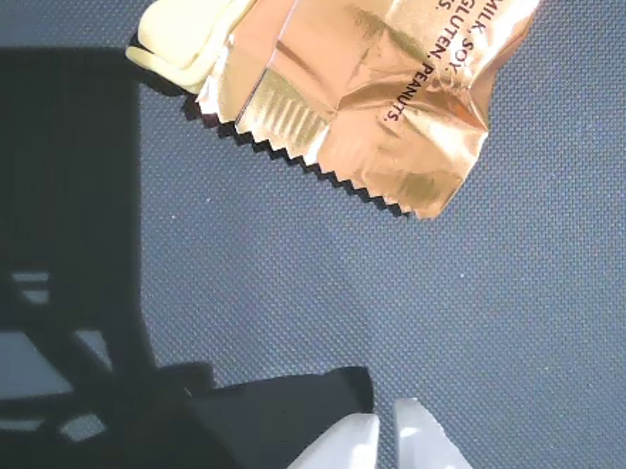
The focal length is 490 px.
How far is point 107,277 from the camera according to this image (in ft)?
0.432

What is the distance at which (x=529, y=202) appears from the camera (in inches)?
5.46

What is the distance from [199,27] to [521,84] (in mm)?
87

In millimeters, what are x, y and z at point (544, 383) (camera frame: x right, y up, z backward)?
(65, -42, -139)

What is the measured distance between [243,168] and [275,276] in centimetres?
3.1

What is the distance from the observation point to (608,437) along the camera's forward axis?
140 millimetres

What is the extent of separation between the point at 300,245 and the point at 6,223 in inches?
3.06

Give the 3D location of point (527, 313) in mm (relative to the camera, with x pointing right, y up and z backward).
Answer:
(60, -22, -139)

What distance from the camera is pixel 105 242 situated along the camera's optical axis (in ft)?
0.432

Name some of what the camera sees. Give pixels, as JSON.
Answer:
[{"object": "foil wrapper", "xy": [389, 33]}]

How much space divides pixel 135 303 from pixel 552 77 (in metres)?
0.130

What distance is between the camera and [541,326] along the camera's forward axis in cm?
13.9

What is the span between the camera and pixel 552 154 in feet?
0.455

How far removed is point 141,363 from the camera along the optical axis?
0.133 m

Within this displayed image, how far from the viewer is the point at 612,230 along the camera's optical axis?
140 millimetres
